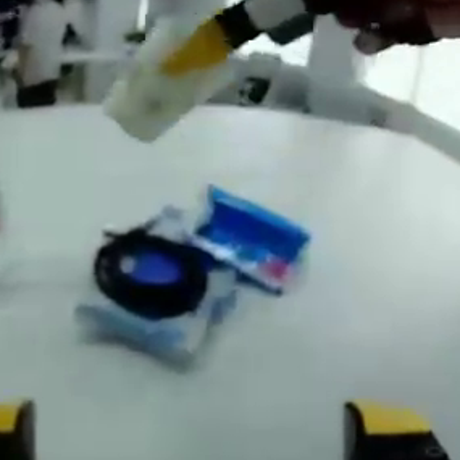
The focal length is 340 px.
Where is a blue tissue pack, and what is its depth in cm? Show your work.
Pixel: (255, 241)
Edges: (204, 218), (298, 265)
Span in pixels = √((298 - 204)² + (265 - 218)²) = 105 px
True span ≈ 11.7 cm
Distance = focal length × true span / span in pixels = 340 × 11.7 / 105 = 37.9 cm
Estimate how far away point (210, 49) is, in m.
0.180
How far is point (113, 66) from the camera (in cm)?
260.7
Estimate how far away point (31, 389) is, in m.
0.227
